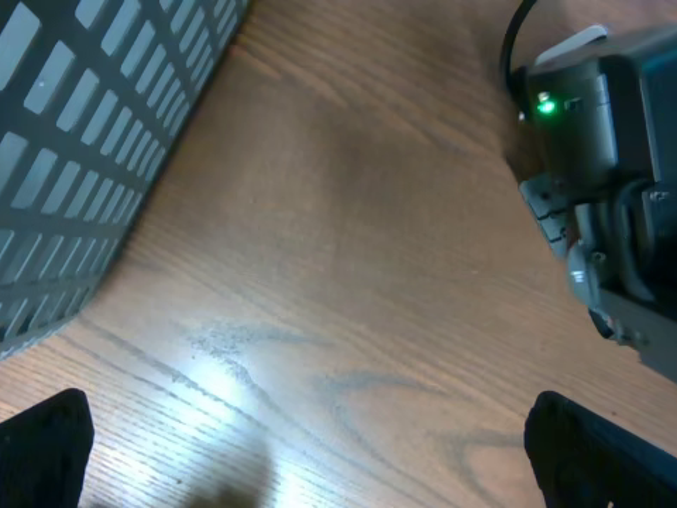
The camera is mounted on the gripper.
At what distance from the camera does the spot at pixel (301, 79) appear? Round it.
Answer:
37 cm.
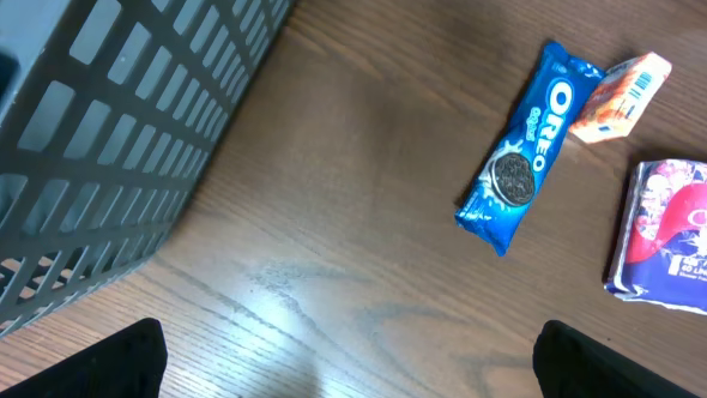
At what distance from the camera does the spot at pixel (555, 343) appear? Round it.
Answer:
9 cm.
